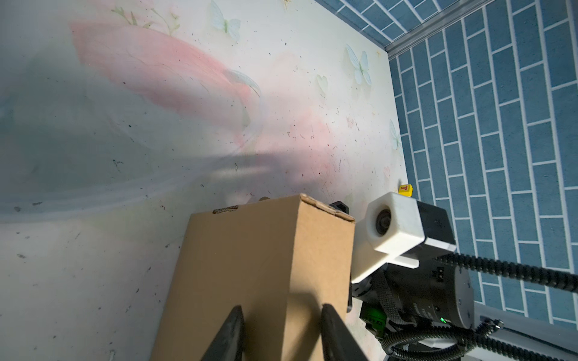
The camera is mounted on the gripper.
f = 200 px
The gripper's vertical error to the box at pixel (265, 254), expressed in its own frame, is 2 centimeters up.
